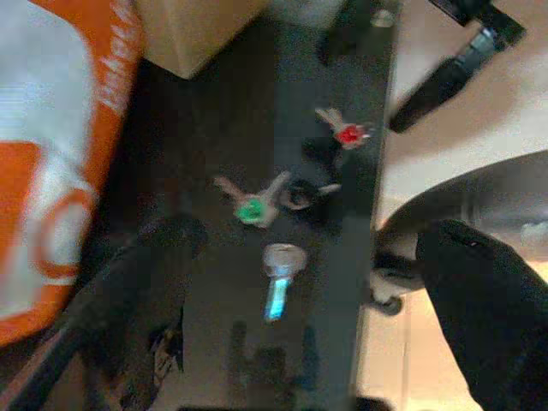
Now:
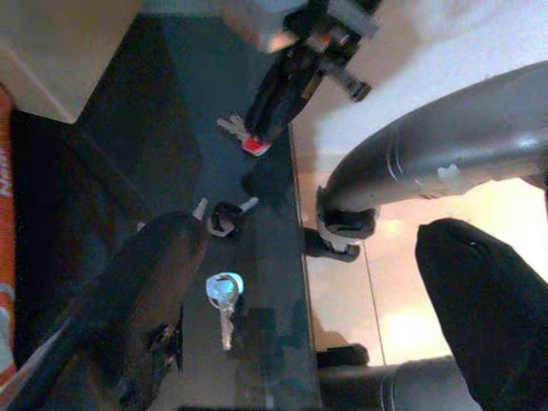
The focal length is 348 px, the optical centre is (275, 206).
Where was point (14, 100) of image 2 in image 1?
[146, 41]
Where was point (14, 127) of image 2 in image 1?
[136, 67]
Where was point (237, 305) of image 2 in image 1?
[292, 282]
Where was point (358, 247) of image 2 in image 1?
[402, 301]
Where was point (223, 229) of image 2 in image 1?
[298, 204]
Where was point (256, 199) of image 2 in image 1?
[338, 186]
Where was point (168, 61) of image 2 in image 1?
[283, 47]
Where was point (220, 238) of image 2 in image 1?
[293, 211]
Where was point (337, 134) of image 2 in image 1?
[408, 181]
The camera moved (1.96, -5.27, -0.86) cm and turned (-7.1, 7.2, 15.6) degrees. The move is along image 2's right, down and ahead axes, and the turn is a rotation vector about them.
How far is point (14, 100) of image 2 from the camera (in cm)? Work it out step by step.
Same point in image 1: (146, 41)
Lens distortion: small
Without the rotation = (146, 41) rotated by (7.1, -7.2, -15.6) degrees = (31, 26)
Disparity in y = 26 - 100 = -74 px
Pixels from centre = 26 - 206 = -180 px
Depth = (focal length * move down - pixels from centre * move ahead) / disparity = (348 * (-5.27) - (-180) * (-0.86)) / (-74) = (-1833.96 - 154.8) / (-74) = -1988.76 / (-74) = 26.9 cm
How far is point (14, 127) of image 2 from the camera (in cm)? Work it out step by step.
Same point in image 1: (136, 67)
Lens distortion: small
Without the rotation = (136, 67) rotated by (7.1, -7.2, -15.6) degrees = (29, 58)
Disparity in y = 58 - 127 = -69 px
Pixels from centre = 58 - 206 = -148 px
Depth = (focal length * move down - pixels from centre * move ahead) / disparity = (348 * (-5.27) - (-148) * (-0.86)) / (-69) = (-1833.96 - 127.28) / (-69) = -1961.24 / (-69) = 28.4 cm
